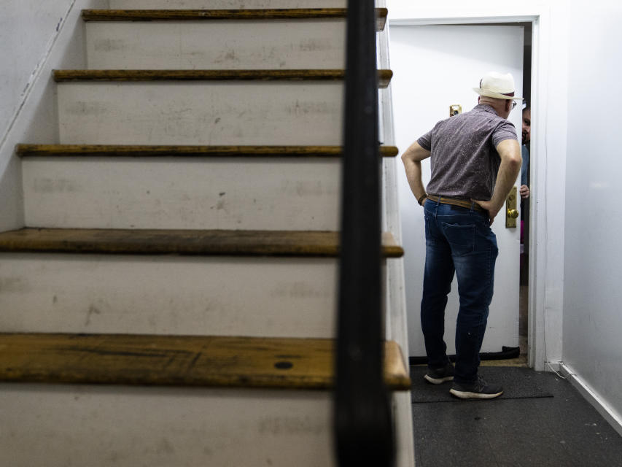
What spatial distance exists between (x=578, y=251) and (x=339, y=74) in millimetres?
1765

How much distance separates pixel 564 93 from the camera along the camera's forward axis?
2.75 m

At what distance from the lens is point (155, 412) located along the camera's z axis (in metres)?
0.98

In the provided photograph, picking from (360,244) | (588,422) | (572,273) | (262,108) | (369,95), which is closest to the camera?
(360,244)

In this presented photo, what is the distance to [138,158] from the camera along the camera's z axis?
1.30 metres

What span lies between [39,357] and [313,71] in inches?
36.3

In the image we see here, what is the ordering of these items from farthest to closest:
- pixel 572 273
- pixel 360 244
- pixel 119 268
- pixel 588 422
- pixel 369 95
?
pixel 572 273
pixel 588 422
pixel 119 268
pixel 369 95
pixel 360 244

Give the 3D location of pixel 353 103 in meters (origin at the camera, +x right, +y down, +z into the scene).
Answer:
(0.05, -0.14, 0.60)

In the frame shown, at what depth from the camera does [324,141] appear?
143cm

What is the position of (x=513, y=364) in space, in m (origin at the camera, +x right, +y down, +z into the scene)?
(1.14, 0.74, 3.07)

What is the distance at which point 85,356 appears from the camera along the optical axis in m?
1.04

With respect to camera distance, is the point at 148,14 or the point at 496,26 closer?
the point at 148,14

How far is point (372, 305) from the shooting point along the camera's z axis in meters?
0.43

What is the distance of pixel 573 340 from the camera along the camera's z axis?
8.82ft

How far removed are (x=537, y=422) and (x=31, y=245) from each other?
208 cm

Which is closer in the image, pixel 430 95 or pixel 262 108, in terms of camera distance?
pixel 262 108

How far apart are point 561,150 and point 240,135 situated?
6.48 feet

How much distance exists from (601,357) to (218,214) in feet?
6.26

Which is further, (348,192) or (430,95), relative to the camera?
(430,95)

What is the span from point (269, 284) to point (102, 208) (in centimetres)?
48

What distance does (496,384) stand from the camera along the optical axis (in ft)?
8.98

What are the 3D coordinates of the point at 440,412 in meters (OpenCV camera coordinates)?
(0.58, 0.80, 2.45)

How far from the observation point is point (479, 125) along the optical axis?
2500 millimetres
